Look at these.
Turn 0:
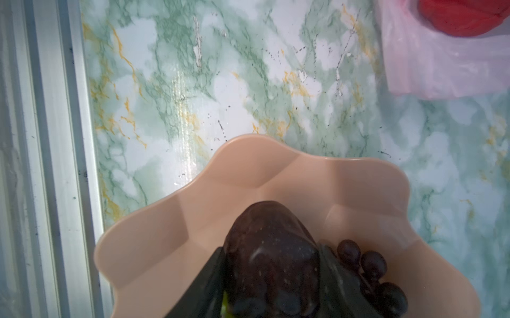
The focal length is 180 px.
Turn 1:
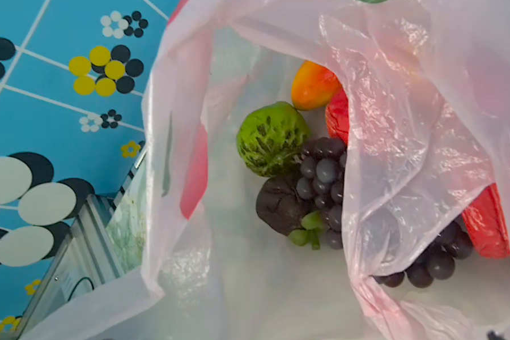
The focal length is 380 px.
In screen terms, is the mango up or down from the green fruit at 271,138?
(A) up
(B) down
A

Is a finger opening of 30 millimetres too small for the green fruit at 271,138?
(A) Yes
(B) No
A

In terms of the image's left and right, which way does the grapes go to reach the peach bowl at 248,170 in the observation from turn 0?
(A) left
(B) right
A

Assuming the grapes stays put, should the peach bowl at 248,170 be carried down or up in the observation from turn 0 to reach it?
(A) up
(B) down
B

